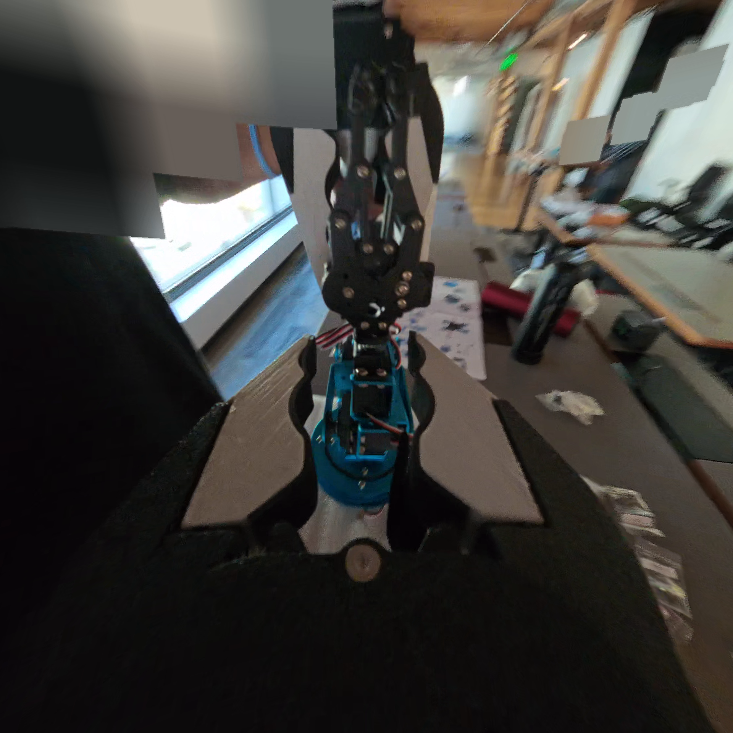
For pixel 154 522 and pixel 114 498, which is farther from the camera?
pixel 114 498

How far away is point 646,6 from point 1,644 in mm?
8355

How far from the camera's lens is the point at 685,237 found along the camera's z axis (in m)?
3.674

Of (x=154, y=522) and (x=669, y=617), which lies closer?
(x=154, y=522)

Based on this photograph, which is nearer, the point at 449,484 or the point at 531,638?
the point at 531,638

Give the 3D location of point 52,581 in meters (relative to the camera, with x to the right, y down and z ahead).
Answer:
(-0.172, 0.118, 0.169)

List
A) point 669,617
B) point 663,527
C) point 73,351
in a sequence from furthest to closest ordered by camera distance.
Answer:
point 663,527
point 669,617
point 73,351

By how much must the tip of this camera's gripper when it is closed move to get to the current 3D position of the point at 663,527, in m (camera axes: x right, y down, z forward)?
(0.344, 0.201, 0.203)

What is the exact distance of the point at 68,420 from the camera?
0.180 m

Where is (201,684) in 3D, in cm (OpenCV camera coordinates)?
(-2.1, 4.1, 4.0)

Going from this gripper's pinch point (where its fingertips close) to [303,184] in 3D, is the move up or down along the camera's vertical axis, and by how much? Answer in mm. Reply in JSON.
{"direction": "up", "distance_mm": 89}

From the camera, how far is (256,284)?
3.004 m

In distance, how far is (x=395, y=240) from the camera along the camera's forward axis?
5.93 inches

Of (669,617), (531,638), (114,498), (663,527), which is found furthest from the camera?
(663,527)

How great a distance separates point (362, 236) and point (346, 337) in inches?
5.15

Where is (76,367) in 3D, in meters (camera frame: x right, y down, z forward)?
(-0.177, 0.001, 0.188)

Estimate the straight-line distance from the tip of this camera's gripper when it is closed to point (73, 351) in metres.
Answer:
0.181

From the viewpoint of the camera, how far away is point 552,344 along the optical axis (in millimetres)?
636

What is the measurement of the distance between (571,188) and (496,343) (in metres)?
4.334

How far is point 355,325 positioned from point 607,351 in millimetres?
681

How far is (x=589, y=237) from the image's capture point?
2.405 metres

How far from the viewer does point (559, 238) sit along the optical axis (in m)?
2.569

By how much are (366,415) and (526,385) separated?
447mm

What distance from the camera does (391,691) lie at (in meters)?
0.039

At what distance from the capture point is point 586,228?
100.32 inches

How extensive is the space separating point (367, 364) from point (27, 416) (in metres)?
0.178

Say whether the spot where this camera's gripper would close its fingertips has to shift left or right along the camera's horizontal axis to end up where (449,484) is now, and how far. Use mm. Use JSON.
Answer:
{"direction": "right", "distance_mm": 19}
